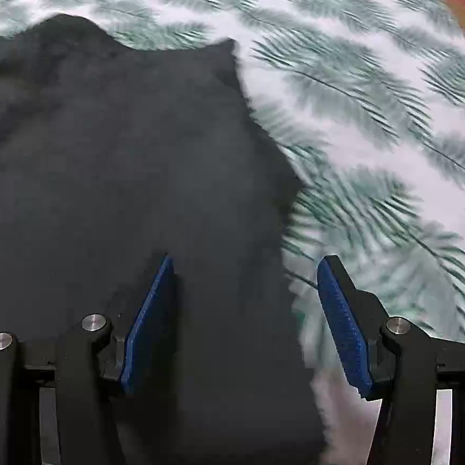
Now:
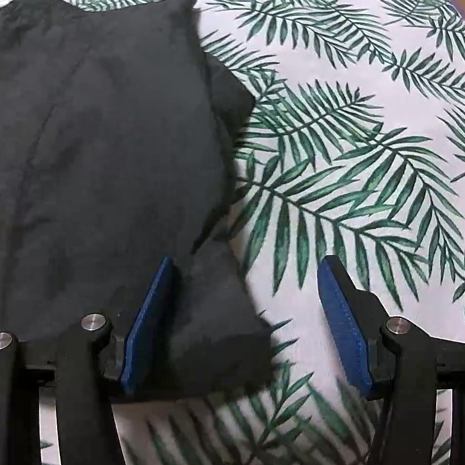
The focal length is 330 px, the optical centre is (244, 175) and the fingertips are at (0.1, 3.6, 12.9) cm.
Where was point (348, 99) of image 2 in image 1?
[391, 189]
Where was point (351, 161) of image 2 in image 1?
[390, 258]
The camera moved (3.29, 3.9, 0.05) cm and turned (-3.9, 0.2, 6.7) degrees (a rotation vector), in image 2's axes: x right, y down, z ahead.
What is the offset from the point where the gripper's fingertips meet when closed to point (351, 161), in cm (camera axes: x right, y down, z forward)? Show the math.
In image 1: (390, 258)
Lens distortion: too large to triangulate
Depth by eye: about 20.2 cm
Right of the camera: about 6.8 cm
Down from the camera: about -0.9 cm
From the fingertips = (right, down, depth) - fingertips = (6.8, -0.9, 20.2) - (0.1, 3.6, 12.9) = (6.7, -4.5, 7.3) cm
If I closed now, would that point be between the fingertips? no
